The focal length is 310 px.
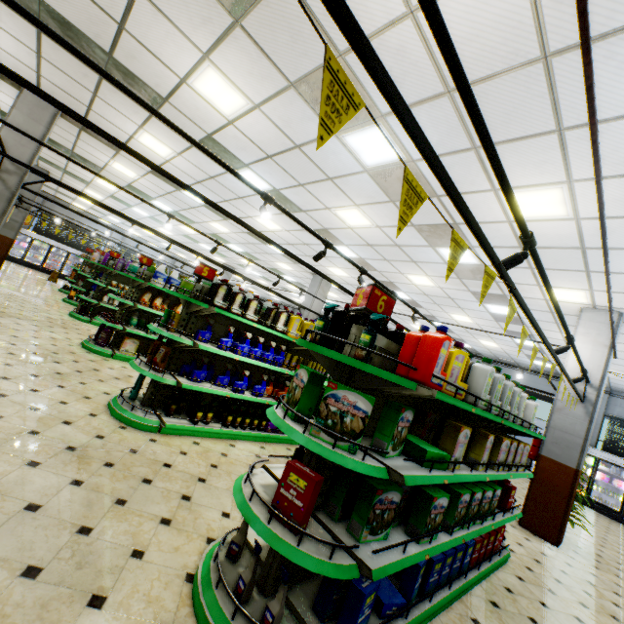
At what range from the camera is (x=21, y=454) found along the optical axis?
114 inches

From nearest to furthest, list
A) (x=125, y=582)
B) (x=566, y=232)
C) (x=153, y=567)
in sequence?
(x=125, y=582)
(x=153, y=567)
(x=566, y=232)

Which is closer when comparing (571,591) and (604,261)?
(604,261)

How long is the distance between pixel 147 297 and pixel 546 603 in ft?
29.1

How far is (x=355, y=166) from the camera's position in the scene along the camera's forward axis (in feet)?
17.3

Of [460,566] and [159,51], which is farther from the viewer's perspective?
[159,51]

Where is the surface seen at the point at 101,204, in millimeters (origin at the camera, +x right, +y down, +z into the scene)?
(-3791, -1944, 5629)

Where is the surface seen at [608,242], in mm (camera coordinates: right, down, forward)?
(4501, -1057, 4730)

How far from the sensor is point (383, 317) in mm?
2215

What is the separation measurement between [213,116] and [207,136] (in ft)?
2.66

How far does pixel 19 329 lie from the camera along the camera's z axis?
6.66m

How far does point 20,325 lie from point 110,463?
233 inches

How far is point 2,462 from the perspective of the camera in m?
2.70

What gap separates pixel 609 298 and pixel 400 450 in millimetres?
4433

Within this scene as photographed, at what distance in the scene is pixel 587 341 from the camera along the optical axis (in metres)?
6.88

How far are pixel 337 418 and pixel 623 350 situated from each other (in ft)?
35.8

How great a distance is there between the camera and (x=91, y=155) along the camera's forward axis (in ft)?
32.4

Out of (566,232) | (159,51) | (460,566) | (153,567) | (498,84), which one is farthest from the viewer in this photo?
(566,232)

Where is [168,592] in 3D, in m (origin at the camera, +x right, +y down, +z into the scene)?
(-0.98, 1.90, 2.12)

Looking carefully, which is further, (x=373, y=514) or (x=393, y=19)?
(x=393, y=19)

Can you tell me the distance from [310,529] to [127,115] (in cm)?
813

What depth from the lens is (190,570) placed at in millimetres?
2355

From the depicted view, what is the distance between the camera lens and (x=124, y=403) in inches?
180
